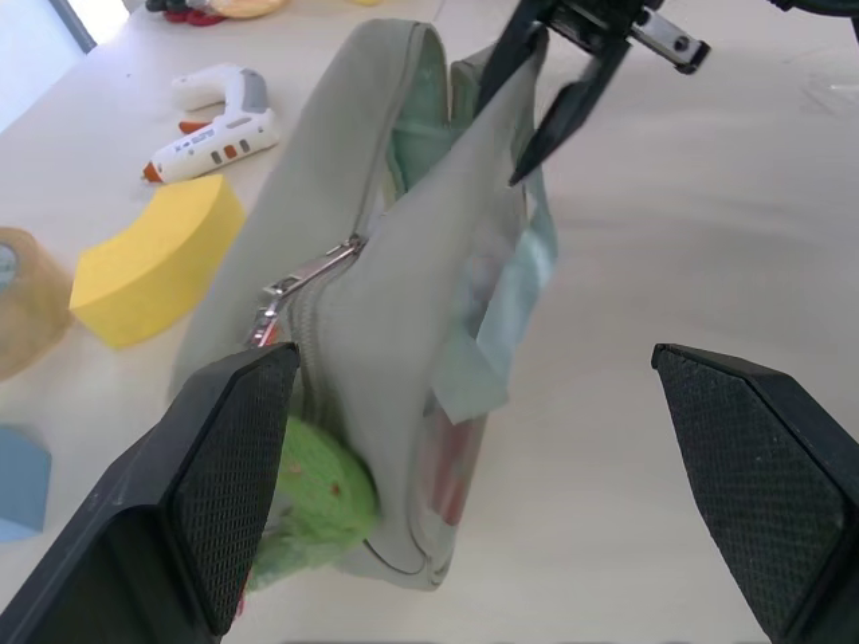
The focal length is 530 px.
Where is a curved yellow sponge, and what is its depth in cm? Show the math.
Pixel: (150, 274)
Edge pixels: (85, 324), (237, 197)
Size in the image = sqrt((237 - 85)^2 + (324 - 197)^2) = 198 px
Physical size ≈ 12.9 cm
Distance from the camera = focal length * physical size / size in the image = 530 * 12.9 / 198 = 34.5 cm
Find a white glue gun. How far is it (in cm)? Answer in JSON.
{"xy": [243, 130], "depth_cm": 42.7}
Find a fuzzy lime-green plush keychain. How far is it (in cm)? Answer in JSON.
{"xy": [324, 479], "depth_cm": 12.7}
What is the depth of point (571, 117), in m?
0.233
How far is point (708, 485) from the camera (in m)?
0.085
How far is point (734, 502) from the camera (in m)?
0.078
